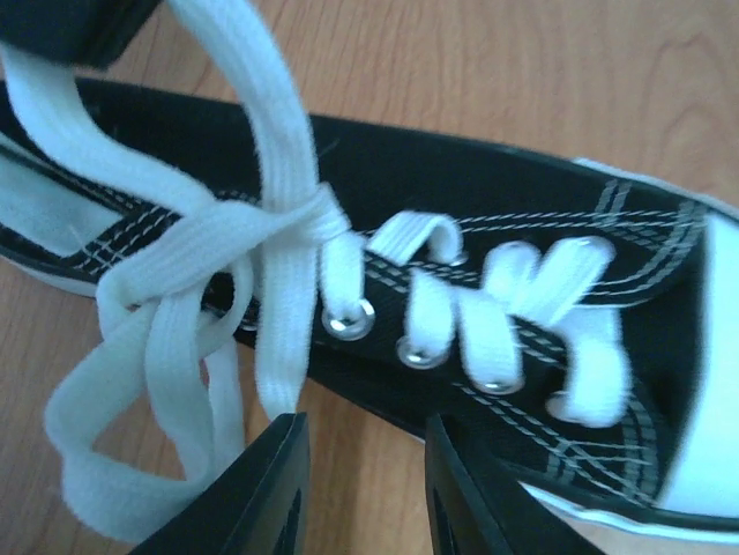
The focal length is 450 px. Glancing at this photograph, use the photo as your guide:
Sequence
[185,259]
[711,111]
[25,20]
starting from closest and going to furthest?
[25,20] → [185,259] → [711,111]

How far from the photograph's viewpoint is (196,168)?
124mm

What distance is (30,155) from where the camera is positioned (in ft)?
0.367

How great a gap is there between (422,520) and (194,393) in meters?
0.078

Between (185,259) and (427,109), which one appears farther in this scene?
(427,109)

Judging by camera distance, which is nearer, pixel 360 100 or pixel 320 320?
pixel 320 320

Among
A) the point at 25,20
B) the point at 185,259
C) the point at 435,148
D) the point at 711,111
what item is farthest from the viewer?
the point at 711,111

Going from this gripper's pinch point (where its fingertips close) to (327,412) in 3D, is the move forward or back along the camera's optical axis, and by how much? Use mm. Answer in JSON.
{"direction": "forward", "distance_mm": 39}

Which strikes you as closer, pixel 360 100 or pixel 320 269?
pixel 320 269

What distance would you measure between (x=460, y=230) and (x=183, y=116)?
0.085 meters

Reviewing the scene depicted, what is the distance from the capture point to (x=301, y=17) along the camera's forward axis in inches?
6.74

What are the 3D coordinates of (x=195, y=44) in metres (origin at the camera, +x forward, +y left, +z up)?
(0.171, 0.065, 0.090)

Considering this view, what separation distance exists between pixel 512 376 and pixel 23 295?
0.156 metres

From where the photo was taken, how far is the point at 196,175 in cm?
12.4

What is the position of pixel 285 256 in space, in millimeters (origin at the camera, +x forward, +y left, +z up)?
(85, 15, 4)

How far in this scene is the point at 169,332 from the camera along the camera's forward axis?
0.270 feet

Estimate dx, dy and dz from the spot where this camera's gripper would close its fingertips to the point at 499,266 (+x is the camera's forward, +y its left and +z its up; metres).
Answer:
(0.002, -0.028, 0.037)

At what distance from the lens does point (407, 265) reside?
0.306 feet

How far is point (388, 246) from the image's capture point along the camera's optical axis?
9.4 cm

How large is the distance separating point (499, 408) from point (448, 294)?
29 millimetres

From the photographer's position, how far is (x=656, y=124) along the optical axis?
0.497 feet

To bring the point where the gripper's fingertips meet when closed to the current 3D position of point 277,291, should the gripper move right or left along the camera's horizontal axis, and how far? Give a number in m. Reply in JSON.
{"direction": "left", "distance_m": 0.018}

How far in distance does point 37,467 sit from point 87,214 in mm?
83

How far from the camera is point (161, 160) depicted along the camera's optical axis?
12.5cm

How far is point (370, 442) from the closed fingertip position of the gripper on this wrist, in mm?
39

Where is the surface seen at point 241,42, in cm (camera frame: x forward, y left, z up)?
(6.2, 1.7, 3.3)

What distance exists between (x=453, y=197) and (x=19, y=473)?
0.497 ft
